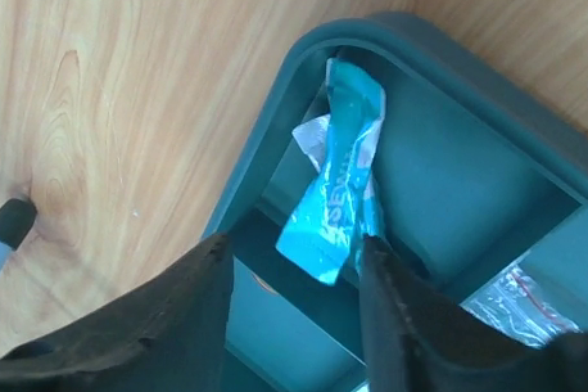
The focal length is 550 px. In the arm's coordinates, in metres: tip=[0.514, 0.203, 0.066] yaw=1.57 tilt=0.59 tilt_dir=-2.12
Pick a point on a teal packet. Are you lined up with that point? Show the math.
Teal packet: at (342, 179)
Where the gripper would land: (345, 191)
Error right in the picture: about -0.001 m
Error up in the picture: about 0.004 m
Picture right, in the arm's axes = (cos(yaw), sin(yaw)) = (cos(1.57), sin(1.57)) = (0.001, 1.000)
Picture up, in the arm's axes = (-sin(yaw), cos(yaw)) = (-1.000, 0.001)
Move = error right * picture right + error up * picture up = -0.001 * (0.001, 1.000) + 0.004 * (-1.000, 0.001) = (-0.004, -0.001) m
New position = tip + move = (0.514, 0.203) + (-0.004, -0.001) = (0.510, 0.202) m
Distance to move = sqrt((-0.004)^2 + (-0.001)^2) = 0.004 m
Lined up (within 0.02 m)? 0.004 < 0.02, so yes
